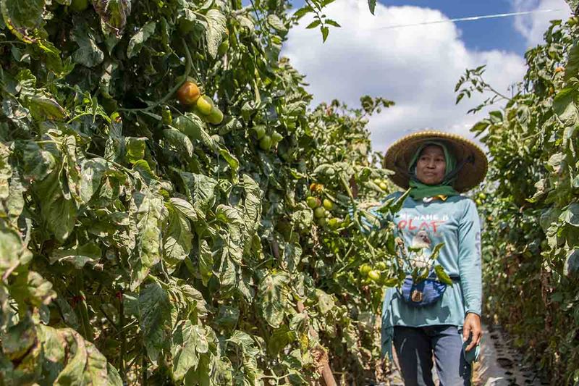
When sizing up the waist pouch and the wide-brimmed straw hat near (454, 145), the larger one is the wide-brimmed straw hat.
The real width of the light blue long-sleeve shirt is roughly 1.3 feet.
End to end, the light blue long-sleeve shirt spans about 2.5 feet.
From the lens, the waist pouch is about 12.0 feet away.
